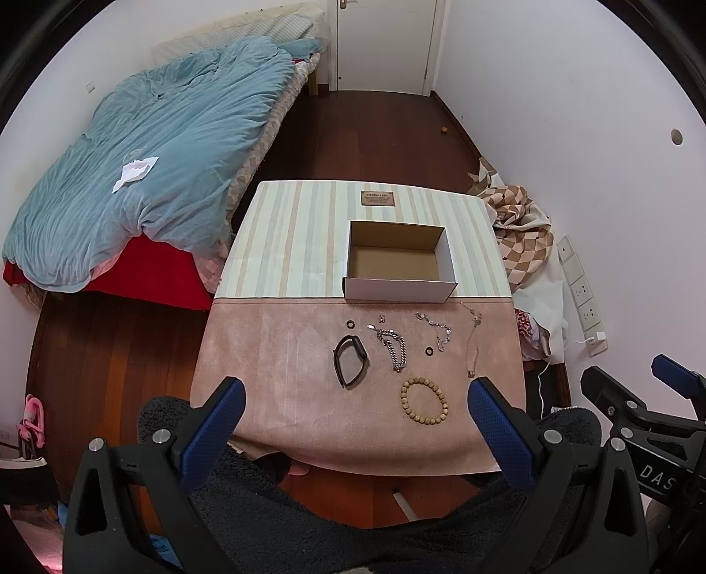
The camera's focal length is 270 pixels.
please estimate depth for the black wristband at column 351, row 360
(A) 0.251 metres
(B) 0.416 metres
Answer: (B) 0.416 metres
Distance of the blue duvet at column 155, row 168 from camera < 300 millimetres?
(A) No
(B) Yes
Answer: (A) No
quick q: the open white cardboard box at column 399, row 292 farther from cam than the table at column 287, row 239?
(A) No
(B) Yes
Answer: (A) No
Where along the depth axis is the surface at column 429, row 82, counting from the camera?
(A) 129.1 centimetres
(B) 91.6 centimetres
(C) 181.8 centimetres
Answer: (C) 181.8 centimetres
